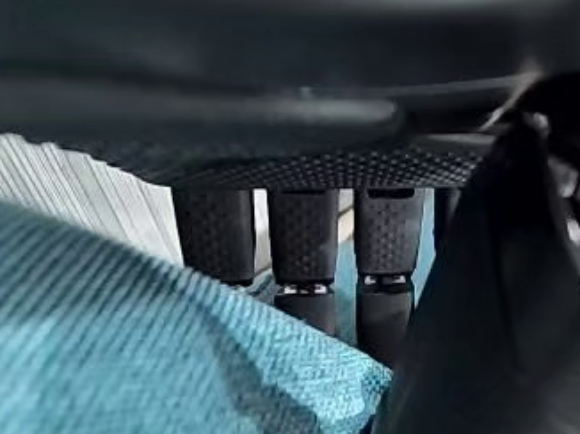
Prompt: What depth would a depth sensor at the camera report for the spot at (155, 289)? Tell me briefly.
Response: Roughly 3.7 in.

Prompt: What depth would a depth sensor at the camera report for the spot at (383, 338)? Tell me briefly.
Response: Roughly 5.5 in.

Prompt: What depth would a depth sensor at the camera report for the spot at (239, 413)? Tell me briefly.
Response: Roughly 3.7 in.

